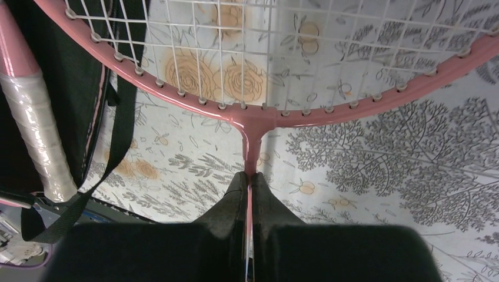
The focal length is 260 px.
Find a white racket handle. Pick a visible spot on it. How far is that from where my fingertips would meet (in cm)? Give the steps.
Where the fingertips would meet: at (250, 175), depth ≈ 14.9 cm
White racket handle: at (25, 88), depth ≈ 18.0 cm
Forward = object depth - fingertip depth = 18.0 - 14.9 = 3.1 cm
Right of the fingertips ≈ -16.2 cm
Down from the fingertips ≈ -5.8 cm
Distance = √(forward² + right² + down²) = √(3.1² + (-16.2)² + (-5.8)²) = 17.5 cm
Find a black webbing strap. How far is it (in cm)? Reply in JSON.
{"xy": [122, 143], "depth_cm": 26.1}
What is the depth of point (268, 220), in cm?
7.8
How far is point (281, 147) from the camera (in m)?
0.187
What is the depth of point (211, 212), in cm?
8.6
